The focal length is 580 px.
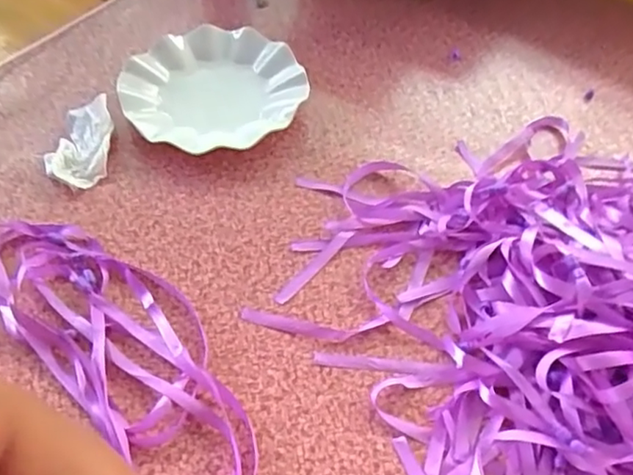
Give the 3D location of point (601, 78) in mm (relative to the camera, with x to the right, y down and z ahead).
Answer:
(308, -171, 634)

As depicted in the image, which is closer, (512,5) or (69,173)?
(69,173)

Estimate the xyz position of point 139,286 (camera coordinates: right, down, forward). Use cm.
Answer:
(-14.6, 4.0, 47.6)

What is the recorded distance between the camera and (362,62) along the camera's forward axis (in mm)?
652

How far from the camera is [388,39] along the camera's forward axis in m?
0.68

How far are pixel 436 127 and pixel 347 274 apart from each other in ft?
0.65

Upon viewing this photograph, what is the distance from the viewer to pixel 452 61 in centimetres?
65.4

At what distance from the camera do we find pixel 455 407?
1.387 ft

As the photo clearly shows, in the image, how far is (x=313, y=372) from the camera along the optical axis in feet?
1.46

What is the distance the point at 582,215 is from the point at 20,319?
453 mm

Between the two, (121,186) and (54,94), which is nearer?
(121,186)

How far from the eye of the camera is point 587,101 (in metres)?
0.61

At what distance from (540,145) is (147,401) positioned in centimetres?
42.9

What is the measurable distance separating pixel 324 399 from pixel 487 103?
0.36m

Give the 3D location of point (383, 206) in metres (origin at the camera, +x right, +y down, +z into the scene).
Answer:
(0.061, -0.028, 0.528)

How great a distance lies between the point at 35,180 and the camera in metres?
0.55

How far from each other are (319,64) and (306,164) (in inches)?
6.12

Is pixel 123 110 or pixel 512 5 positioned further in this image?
pixel 512 5

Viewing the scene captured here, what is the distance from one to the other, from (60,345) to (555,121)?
1.649 feet

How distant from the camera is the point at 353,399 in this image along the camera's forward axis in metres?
0.43

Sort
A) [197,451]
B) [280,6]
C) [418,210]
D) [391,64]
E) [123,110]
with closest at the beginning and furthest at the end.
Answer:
[197,451] < [418,210] < [123,110] < [391,64] < [280,6]

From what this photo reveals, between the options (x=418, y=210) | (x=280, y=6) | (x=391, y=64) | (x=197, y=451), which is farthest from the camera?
(x=280, y=6)

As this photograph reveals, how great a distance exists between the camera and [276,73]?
0.61 meters
